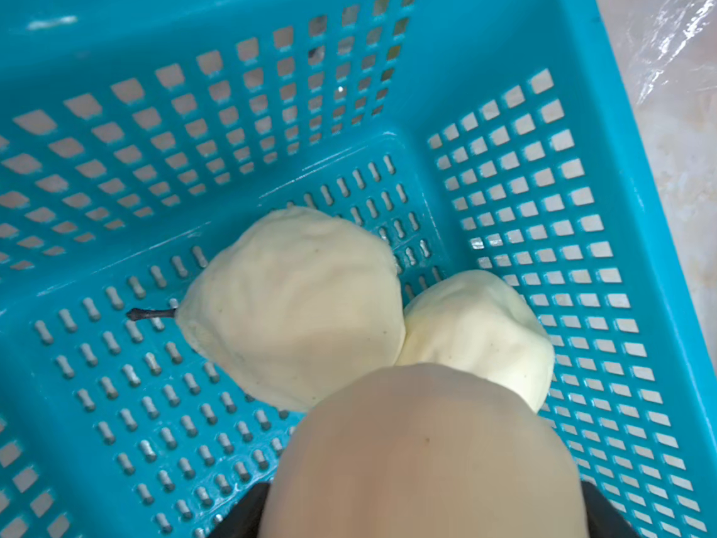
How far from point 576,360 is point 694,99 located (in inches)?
8.66

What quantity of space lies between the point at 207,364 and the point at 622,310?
7.12 inches

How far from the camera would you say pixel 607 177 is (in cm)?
13.6

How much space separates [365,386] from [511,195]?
0.404ft

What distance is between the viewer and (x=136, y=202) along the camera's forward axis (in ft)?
0.56

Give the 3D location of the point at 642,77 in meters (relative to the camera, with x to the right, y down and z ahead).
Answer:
(0.191, -0.121, 0.255)

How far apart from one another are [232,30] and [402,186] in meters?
0.12

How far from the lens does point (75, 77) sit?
10.6cm

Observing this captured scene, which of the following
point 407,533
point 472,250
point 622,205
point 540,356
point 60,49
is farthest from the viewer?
point 472,250

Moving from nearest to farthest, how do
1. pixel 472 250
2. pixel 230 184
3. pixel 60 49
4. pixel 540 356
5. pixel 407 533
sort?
1. pixel 407 533
2. pixel 60 49
3. pixel 540 356
4. pixel 230 184
5. pixel 472 250

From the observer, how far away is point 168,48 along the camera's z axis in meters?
0.11

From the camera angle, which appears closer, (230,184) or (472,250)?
(230,184)

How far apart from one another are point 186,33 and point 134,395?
0.15 m

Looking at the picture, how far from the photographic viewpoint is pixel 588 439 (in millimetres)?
204

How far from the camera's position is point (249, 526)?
8.6 centimetres

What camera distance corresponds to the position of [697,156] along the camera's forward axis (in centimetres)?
26.9

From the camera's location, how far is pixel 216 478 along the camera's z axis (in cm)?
20.9

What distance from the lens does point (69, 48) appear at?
99 millimetres

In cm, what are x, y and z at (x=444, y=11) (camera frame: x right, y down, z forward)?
(3.1, -8.4, 14.2)

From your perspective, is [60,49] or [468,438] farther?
[60,49]

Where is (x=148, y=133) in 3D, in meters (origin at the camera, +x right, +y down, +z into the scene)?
(-0.061, -0.038, 0.136)

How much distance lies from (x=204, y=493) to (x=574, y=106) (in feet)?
0.72

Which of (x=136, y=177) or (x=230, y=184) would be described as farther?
(x=230, y=184)
